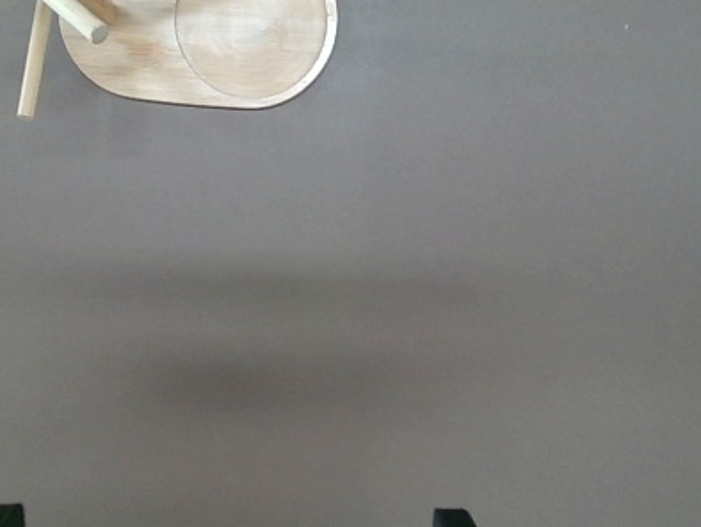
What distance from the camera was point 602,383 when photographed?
0.626 metres

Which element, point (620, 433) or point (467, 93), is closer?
point (467, 93)

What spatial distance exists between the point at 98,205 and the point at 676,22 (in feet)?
1.606

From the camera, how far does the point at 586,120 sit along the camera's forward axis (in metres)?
0.582

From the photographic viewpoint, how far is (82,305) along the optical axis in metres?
0.570

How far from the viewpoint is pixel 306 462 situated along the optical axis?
61.5 centimetres

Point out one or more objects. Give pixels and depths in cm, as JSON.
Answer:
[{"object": "rack", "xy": [217, 18], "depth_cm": 53.3}]

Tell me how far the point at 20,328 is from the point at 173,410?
150 millimetres

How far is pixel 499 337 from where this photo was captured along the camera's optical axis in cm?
61.0

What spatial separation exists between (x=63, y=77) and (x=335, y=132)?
226 mm

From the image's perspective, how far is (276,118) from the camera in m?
0.557

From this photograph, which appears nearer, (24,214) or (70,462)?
(24,214)

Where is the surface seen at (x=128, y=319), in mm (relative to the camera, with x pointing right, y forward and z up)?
(-190, 576, -48)

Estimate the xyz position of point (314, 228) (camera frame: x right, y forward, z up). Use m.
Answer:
(-0.032, 0.577, 0.029)

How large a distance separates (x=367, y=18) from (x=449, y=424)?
35.1 cm

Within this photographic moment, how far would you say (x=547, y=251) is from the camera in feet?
1.966

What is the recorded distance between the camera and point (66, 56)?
0.532 metres
